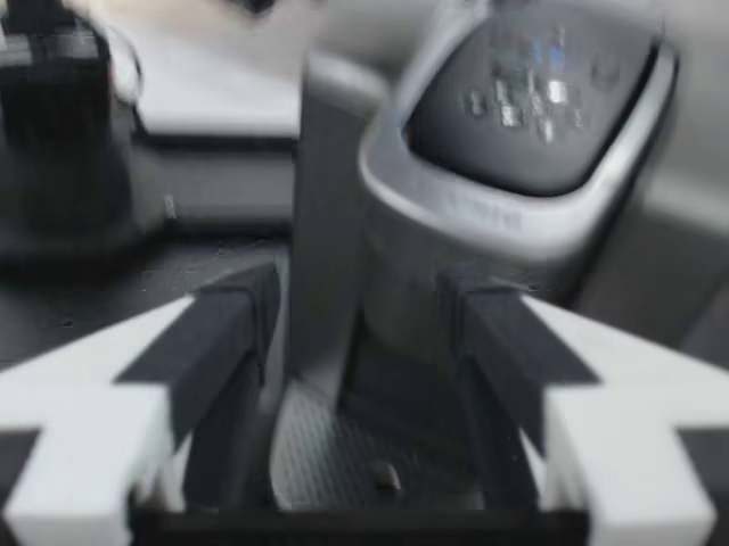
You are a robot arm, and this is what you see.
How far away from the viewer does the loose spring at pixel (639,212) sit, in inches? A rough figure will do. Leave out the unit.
loose spring not visible

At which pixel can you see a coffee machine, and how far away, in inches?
(502,137), 11 inches

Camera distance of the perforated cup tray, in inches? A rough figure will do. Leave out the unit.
19

